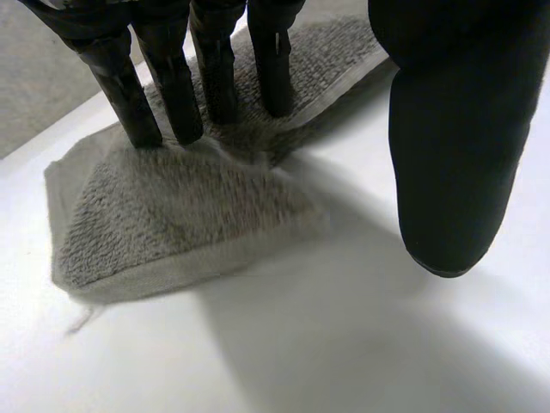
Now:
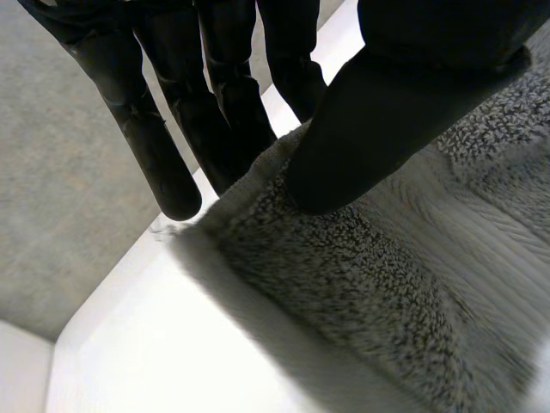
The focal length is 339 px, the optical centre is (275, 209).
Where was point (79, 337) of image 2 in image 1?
out of view
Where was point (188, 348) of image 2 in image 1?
[27, 233]
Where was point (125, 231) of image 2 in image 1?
[27, 119]
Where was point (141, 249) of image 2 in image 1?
[39, 141]
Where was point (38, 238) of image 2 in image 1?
out of view
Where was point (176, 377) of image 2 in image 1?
[5, 256]
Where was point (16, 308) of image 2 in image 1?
out of view
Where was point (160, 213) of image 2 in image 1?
[72, 111]
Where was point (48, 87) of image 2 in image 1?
out of view
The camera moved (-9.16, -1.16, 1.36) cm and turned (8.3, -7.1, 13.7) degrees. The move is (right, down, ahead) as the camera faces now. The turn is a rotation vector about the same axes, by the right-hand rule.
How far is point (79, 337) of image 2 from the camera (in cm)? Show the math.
In image 1: out of view, so can't triangulate
Depth: about 52.6 cm
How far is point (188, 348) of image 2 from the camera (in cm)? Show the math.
In image 1: (27, 233)
Lens distortion: small
With the camera's turn undone = (27, 233) rotated by (-8.3, 7.1, -13.7) degrees = (97, 330)
Shift in x = 97 - 188 = -91 px
Pixels from centre = 97 - 275 = -178 px
Depth = (focal length * move right - pixels from centre * move ahead) / shift = (339 * (-9.16) - (-178) * 1.36) / (-91) = (-3105.24 - (-242.08)) / (-91) = -2863.16 / (-91) = 31.5 cm
